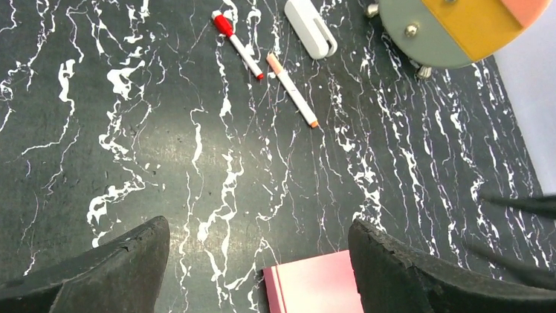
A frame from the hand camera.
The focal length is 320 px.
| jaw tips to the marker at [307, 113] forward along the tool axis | 281 mm |
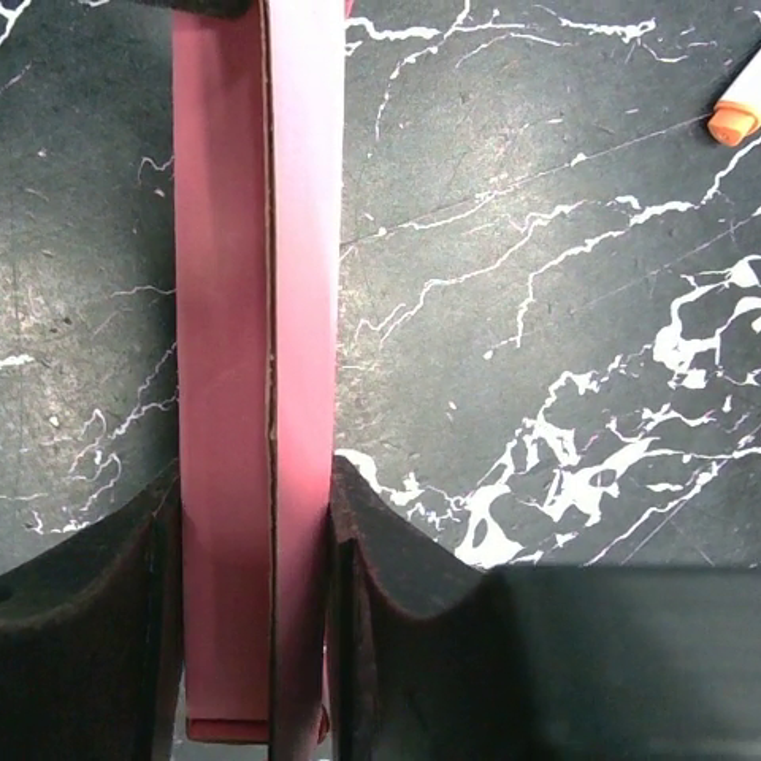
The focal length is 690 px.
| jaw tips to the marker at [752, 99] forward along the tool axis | 93 mm |
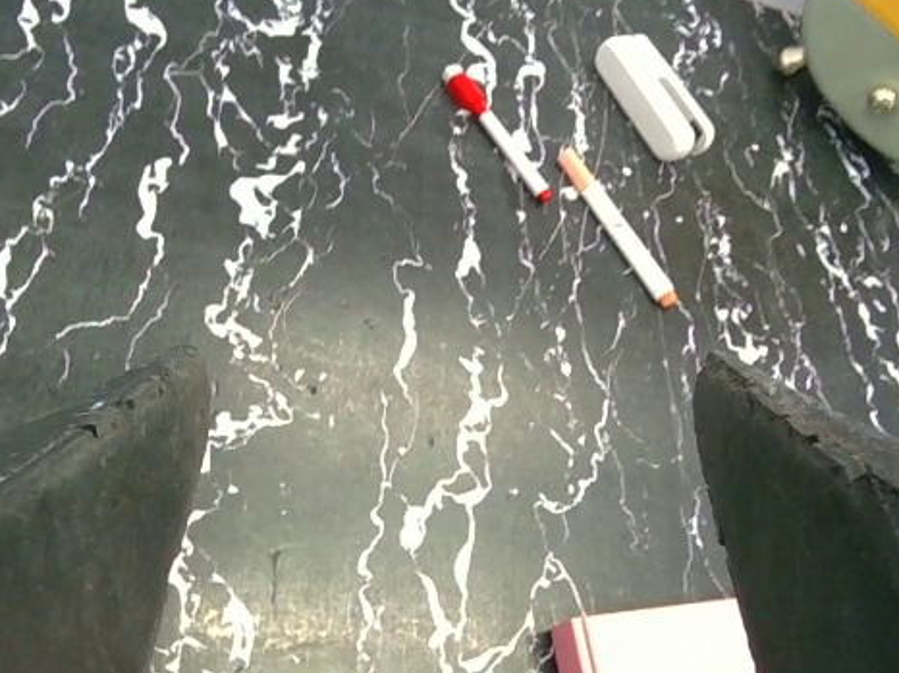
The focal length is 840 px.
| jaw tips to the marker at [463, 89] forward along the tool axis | 355 mm |
